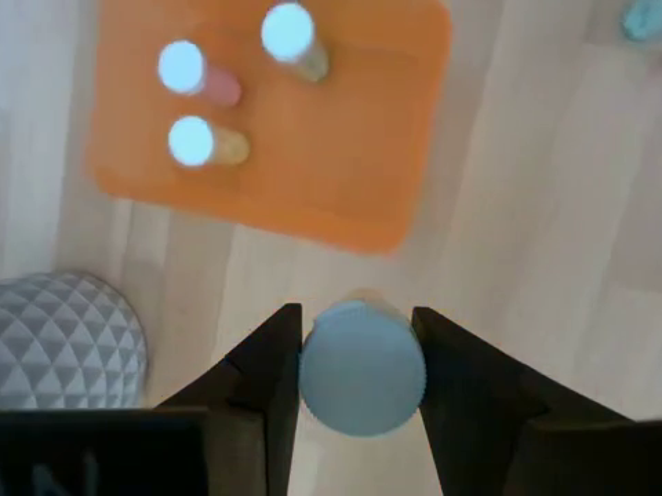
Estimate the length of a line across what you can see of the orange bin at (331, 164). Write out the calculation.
Actual size ≈ 19.7 cm
Edges: (94, 99), (430, 129)
Size in the image = √((430 - 94)² + (129 - 99)²) = 337 px
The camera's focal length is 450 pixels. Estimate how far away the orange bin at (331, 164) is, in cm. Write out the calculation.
Distance from the camera = focal length · actual size / size in the image = 450 · 19.7 / 337 = 26.3 cm
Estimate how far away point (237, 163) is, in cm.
29.8
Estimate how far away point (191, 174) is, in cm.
30.8
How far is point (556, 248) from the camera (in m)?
0.271
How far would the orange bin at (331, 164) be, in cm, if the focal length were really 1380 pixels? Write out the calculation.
Distance from the camera = focal length · actual size / size in the image = 1380 · 19.7 / 337 = 80.7 cm
